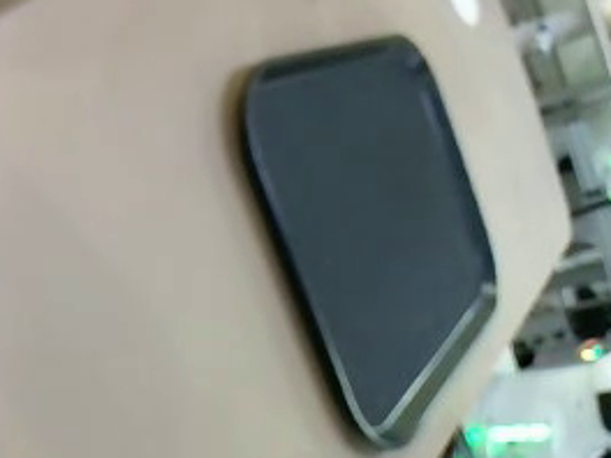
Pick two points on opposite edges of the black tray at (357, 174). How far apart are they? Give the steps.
Actual size ≈ 26.2 cm
Edge pixels: (315, 53), (436, 391)
Size in the image = √((436 − 315)² + (391 − 53)²) = 359 px
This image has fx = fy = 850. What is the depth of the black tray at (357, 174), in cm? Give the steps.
Depth = focal length × actual size / size in the image = 850 × 26.2 / 359 = 62.0 cm
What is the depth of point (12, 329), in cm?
31.9
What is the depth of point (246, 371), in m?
0.447
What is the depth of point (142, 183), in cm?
40.3
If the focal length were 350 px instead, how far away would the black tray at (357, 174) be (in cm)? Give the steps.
Depth = focal length × actual size / size in the image = 350 × 26.2 / 359 = 25.5 cm
